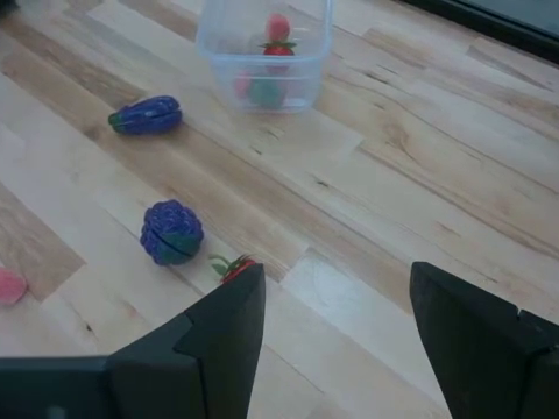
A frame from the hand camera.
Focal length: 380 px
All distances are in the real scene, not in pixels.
Calculate the distance from pixel (551, 101) to pixel (266, 147).
32.1 centimetres.
What's the 3D distance pixel (49, 137) to pixel (131, 309)?
22.4 centimetres.
Given pixel (112, 306) and pixel (49, 137), return the one closer to the camera.
Pixel (112, 306).
